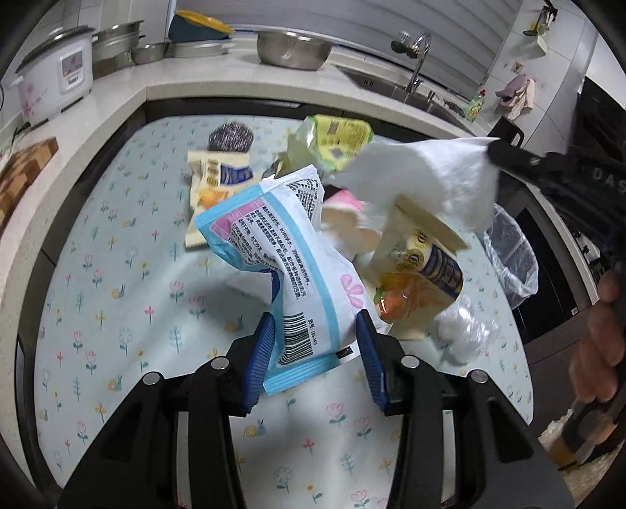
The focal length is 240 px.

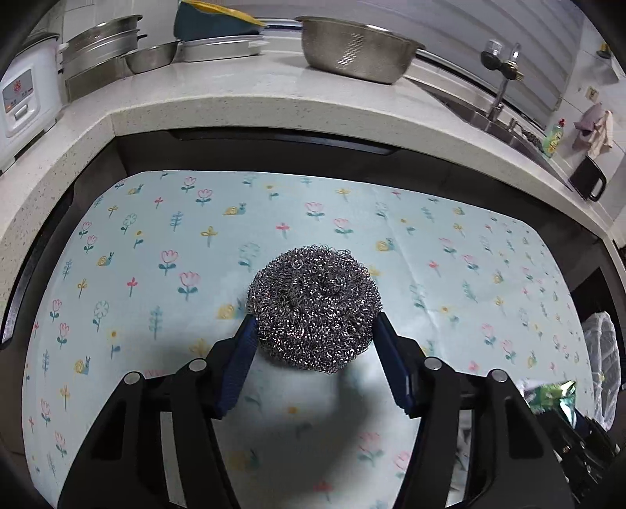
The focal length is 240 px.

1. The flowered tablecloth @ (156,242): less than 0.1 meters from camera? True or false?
false
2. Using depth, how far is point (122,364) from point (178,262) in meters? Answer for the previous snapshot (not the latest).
0.125
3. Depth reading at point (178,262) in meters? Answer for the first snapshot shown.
0.229
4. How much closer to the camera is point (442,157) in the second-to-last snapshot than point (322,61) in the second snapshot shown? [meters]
0.227
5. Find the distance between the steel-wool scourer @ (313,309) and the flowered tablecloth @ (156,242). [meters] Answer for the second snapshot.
0.156
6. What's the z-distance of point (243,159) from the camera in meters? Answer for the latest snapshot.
0.274
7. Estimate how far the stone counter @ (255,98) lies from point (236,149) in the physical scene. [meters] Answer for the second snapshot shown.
0.069
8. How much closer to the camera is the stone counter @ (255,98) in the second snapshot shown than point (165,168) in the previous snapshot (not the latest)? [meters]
0.089
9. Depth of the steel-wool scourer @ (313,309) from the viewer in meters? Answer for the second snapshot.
0.107
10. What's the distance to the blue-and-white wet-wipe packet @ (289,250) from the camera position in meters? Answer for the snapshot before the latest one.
0.112
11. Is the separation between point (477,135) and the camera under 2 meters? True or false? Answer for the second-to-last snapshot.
true
